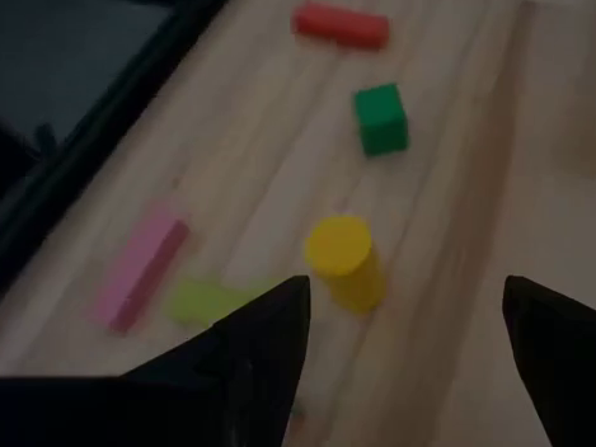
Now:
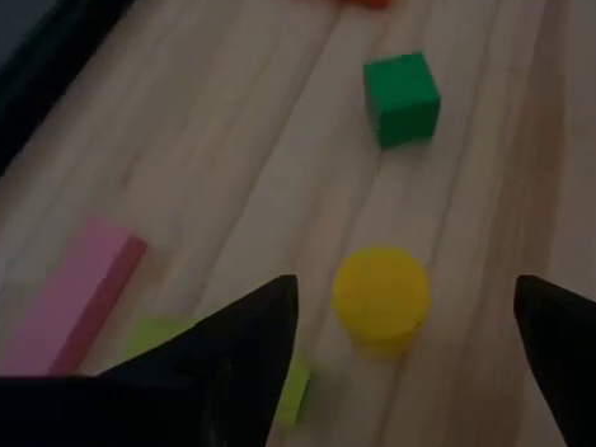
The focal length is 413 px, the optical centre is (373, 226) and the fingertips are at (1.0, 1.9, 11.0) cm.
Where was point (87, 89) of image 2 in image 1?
[155, 112]
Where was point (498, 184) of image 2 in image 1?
[456, 184]
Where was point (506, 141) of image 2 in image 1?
[464, 152]
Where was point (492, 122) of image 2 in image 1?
[454, 137]
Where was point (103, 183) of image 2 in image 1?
[161, 183]
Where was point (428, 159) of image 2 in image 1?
[402, 164]
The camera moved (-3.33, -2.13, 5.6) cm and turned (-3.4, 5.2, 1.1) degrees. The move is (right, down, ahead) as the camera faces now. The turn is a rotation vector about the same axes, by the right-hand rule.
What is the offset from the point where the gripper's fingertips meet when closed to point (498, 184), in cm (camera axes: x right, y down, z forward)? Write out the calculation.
Match in image 1: (456, 184)
Lens distortion: small
Without the rotation = (456, 184) rotated by (3.4, -5.2, -1.1) degrees = (417, 159)
Disparity in x = 417 - 498 = -81 px
Pixels from centre = 417 - 373 = 44 px
Depth = (focal length · move right - pixels from centre · move ahead) / disparity = (413 · (-3.33) - 44 · 5.6) / (-81) = (-1375.29 - 246.4) / (-81) = -1621.69 / (-81) = 20.0 cm
Right of the camera = (x - centre x) · depth / focal length = (498 - 373) · 20.0 / 413 = 6.1 cm
Down from the camera = (y - centre y) · depth / focal length = (184 - 226) · 20.0 / 413 = -2.0 cm
Offset = (right, down, depth) - fingertips = (6.1, -2.0, 20.0) - (1.0, 1.9, 11.0) = (5.1, -3.9, 9.0) cm
Between the fingers? no
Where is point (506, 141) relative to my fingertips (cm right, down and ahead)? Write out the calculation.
Match in image 1: (464, 152)
Lens distortion: small
Without the rotation = (464, 152) rotated by (3.4, -5.2, -1.1) degrees = (425, 126)
Disparity in x = 425 - 506 = -81 px
Pixels from centre = 425 - 373 = 52 px
Depth = (focal length · move right - pixels from centre · move ahead) / disparity = (413 · (-3.33) - 52 · 5.6) / (-81) = (-1375.29 - 291.2) / (-81) = -1666.49 / (-81) = 20.6 cm
Right of the camera = (x - centre x) · depth / focal length = (506 - 373) · 20.6 / 413 = 6.6 cm
Down from the camera = (y - centre y) · depth / focal length = (141 - 226) · 20.6 / 413 = -4.2 cm
Offset = (right, down, depth) - fingertips = (6.6, -4.2, 20.6) - (1.0, 1.9, 11.0) = (5.6, -6.1, 9.6) cm
Between the fingers? no
